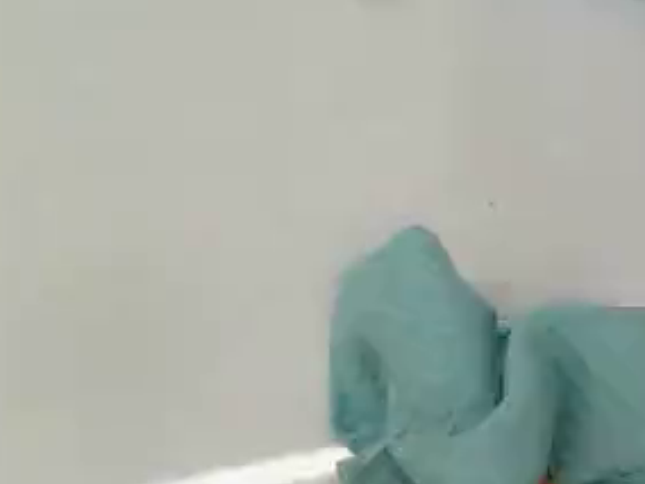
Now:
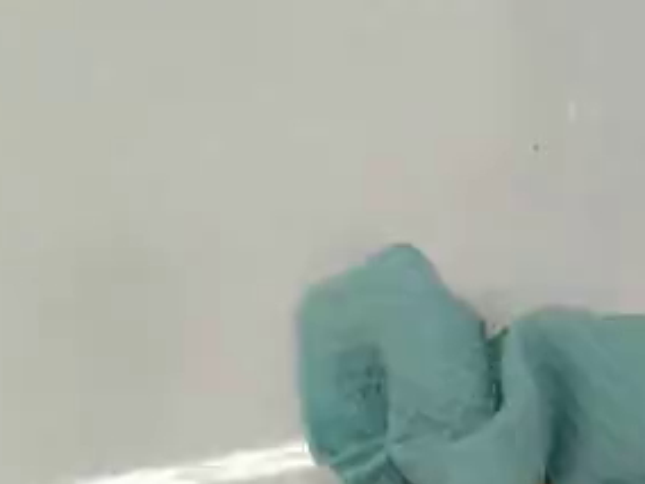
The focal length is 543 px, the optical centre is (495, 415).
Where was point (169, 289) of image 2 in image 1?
[117, 360]
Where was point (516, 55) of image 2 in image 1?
[472, 109]
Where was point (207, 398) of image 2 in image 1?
[156, 474]
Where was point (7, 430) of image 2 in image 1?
out of view
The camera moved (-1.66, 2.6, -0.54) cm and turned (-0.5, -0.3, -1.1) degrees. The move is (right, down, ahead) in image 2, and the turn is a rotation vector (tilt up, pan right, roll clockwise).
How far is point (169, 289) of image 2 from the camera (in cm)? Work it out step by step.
Match in image 1: (117, 360)
Lens distortion: small
Corrected for the turn = (117, 360) rotated by (0.5, 0.3, 1.1) degrees = (122, 348)
Shift in y = 348 - 289 = 59 px
Pixels from centre = 348 - 415 = -67 px
Depth = (focal length * move down - pixels from centre * move ahead) / shift = (543 * 2.6 - (-67) * (-0.54)) / 59 = (1411.8 - 36.18) / 59 = 1375.62 / 59 = 23.3 cm
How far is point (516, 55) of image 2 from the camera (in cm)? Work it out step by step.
Match in image 1: (472, 109)
Lens distortion: small
Corrected for the turn = (472, 109) rotated by (0.5, 0.3, 1.1) degrees = (481, 102)
Shift in y = 102 - 55 = 47 px
Pixels from centre = 102 - 415 = -313 px
Depth = (focal length * move down - pixels from centre * move ahead) / shift = (543 * 2.6 - (-313) * (-0.54)) / 47 = (1411.8 - 169.02) / 47 = 1242.78 / 47 = 26.4 cm
